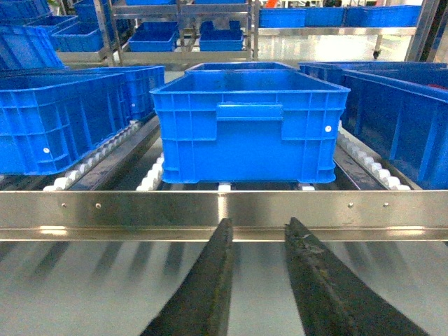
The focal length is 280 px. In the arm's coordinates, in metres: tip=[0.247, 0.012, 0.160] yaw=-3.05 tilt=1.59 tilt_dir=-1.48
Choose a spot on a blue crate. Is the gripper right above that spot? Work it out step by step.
Blue crate: pixel (248, 126)
Going straight down, the gripper lands: below the image
Error right in the image: about 0.023 m
Error up in the image: about 0.365 m
Image right, in the arm's axes = (cos(yaw), sin(yaw)) = (cos(-3.05), sin(-3.05)) = (-0.996, -0.091)
Image up, in the arm's axes = (-sin(yaw), cos(yaw)) = (0.091, -0.996)
Move = error right * image right + error up * image up = 0.023 * (-0.996, -0.091) + 0.365 * (0.091, -0.996) = (0.010, -0.366) m
Goal = tip + move = (0.247, 0.012) + (0.010, -0.366) = (0.257, -0.354) m
Distance to move = sqrt(0.010^2 + (-0.366)^2) = 0.366 m
Lined up (within 0.02 m)? 0.366 >= 0.02, so no
